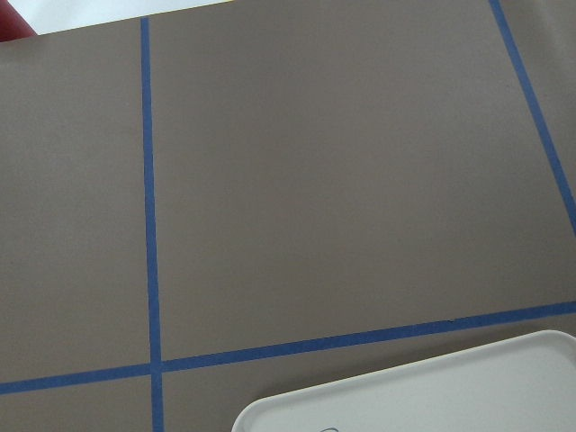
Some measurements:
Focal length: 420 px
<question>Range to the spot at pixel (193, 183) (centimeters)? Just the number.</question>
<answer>42.9</answer>
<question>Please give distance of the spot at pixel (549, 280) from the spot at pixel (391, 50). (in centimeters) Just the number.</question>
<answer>28.0</answer>
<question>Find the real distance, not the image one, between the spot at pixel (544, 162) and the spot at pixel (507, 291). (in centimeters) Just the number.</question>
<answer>13.5</answer>
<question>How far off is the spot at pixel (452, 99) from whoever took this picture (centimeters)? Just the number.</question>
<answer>43.4</answer>
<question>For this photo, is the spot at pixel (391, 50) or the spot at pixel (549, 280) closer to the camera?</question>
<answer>spot at pixel (549, 280)</answer>
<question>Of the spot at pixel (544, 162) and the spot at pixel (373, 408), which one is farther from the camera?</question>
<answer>spot at pixel (544, 162)</answer>
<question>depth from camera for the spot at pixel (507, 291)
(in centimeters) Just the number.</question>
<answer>37.1</answer>
